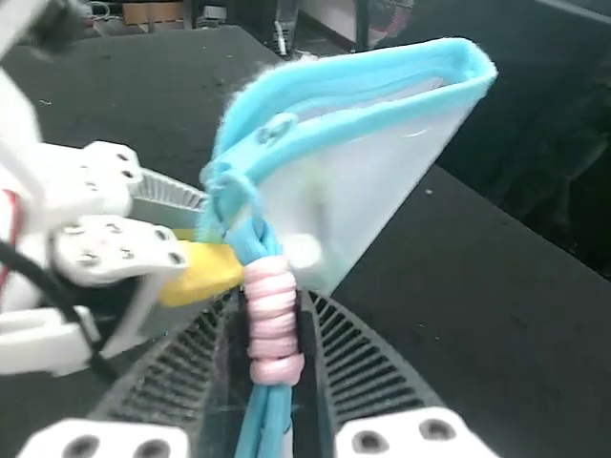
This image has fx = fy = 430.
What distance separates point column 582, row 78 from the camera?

601 mm or so.

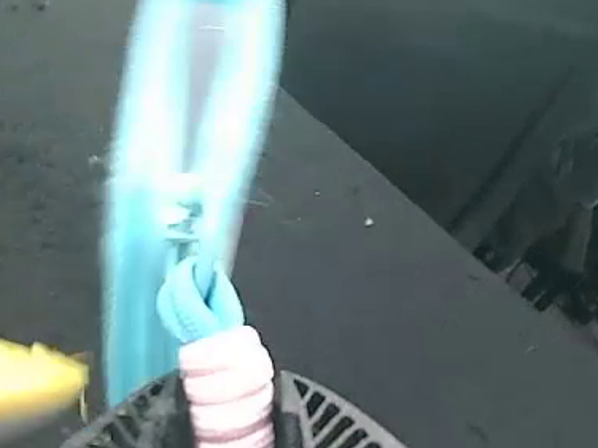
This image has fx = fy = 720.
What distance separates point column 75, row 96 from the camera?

498 mm or so.

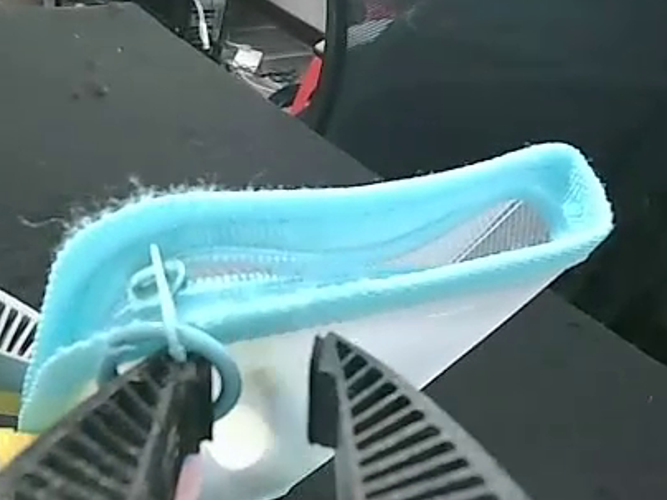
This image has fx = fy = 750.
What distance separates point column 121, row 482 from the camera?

92 mm or so.

